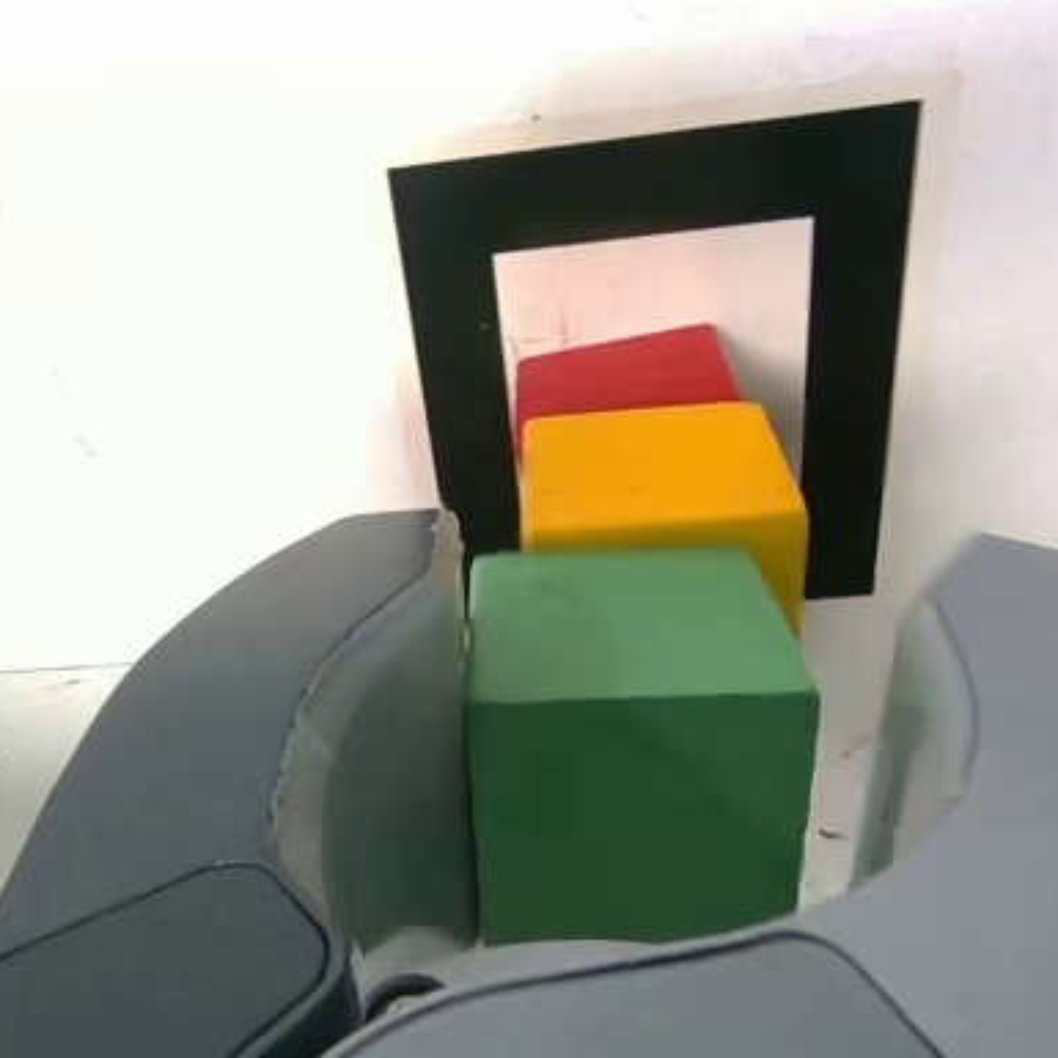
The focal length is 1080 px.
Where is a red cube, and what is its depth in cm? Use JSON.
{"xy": [622, 377], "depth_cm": 20.7}
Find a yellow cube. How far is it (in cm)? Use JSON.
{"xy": [660, 482], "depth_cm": 16.5}
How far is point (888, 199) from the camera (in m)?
0.200
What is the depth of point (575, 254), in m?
0.210
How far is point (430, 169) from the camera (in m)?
0.202
